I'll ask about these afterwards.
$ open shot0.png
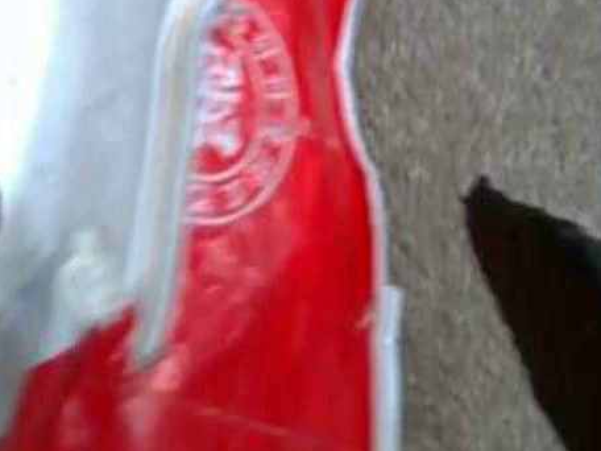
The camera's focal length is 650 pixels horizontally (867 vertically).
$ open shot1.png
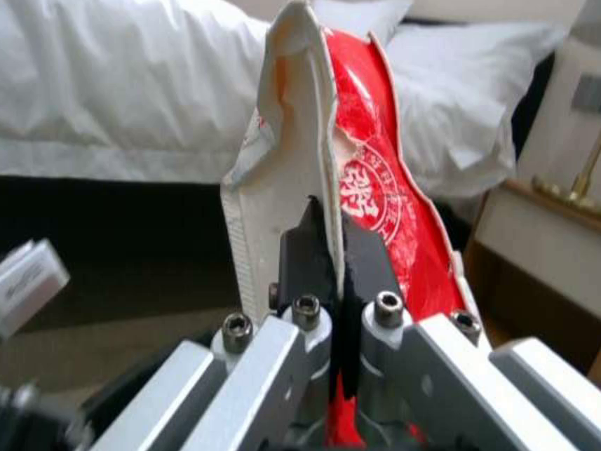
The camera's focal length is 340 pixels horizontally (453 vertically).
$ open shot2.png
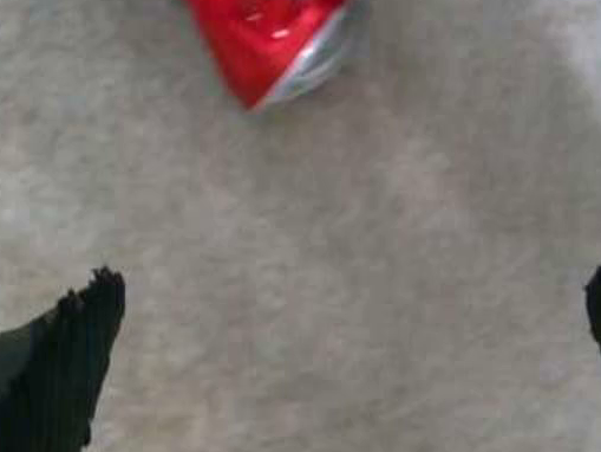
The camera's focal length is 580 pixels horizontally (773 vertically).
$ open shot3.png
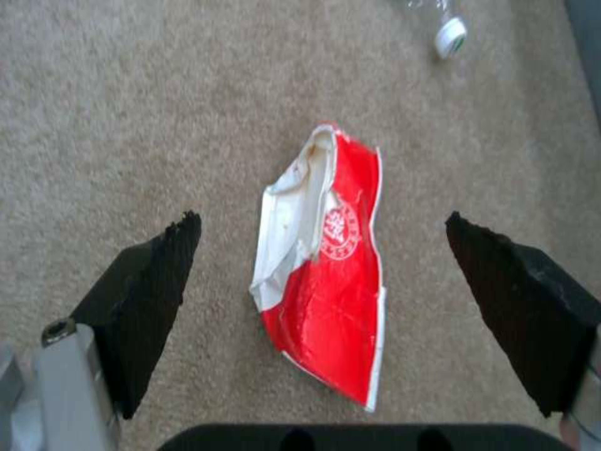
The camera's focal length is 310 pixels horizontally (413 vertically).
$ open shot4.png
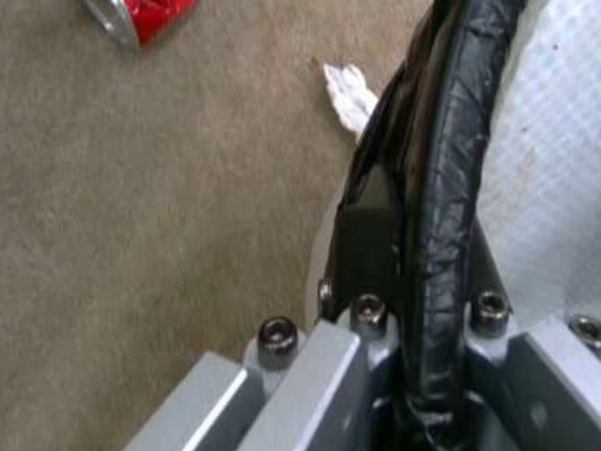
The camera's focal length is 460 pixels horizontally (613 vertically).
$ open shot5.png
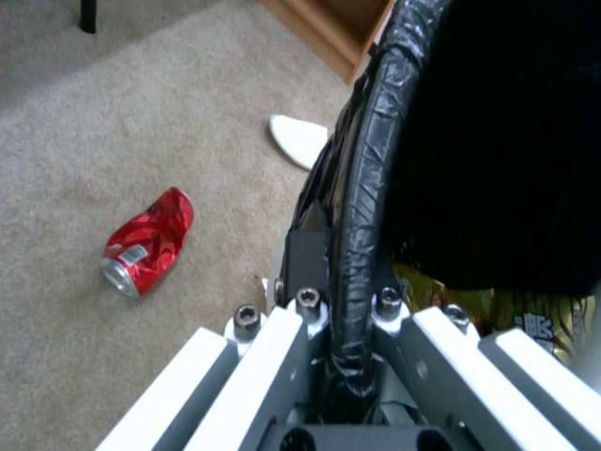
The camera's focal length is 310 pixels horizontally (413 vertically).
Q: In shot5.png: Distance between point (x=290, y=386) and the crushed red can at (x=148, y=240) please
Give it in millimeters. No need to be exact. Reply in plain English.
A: The vector from point (x=290, y=386) to the crushed red can at (x=148, y=240) has a length of 369 millimetres.
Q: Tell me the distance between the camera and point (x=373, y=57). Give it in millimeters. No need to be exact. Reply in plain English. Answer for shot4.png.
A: Point (x=373, y=57) appears at a camera distance of 526 millimetres.
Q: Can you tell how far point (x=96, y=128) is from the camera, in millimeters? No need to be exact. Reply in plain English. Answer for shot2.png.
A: From the lens, point (x=96, y=128) is about 202 millimetres away.
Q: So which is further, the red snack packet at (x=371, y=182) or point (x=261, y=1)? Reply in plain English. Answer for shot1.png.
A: Checking the red snack packet at (x=371, y=182) against point (x=261, y=1), the farther from the camera turns out to be point (x=261, y=1).
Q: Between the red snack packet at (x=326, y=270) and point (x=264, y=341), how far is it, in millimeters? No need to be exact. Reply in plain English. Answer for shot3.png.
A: The 3D distance between point (x=264, y=341) and the red snack packet at (x=326, y=270) comes to 58 millimetres.
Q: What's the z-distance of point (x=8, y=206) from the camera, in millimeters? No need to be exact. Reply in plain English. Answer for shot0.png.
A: Point (x=8, y=206) is at a depth of 123 millimetres.
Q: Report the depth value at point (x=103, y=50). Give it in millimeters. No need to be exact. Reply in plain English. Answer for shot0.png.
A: Measured from the camera, point (x=103, y=50) is 124 millimetres away.
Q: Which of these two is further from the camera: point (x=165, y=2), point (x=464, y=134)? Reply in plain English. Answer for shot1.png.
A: Between point (x=165, y=2) and point (x=464, y=134), the more distant from the lens is point (x=464, y=134).
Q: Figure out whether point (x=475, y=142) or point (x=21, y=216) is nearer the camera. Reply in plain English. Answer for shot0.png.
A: Of the two, point (x=21, y=216) and point (x=475, y=142), the one nearest the camera is point (x=21, y=216).
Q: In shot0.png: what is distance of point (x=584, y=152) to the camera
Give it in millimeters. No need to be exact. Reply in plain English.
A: Looking through the camera, point (x=584, y=152) is about 207 millimetres away.
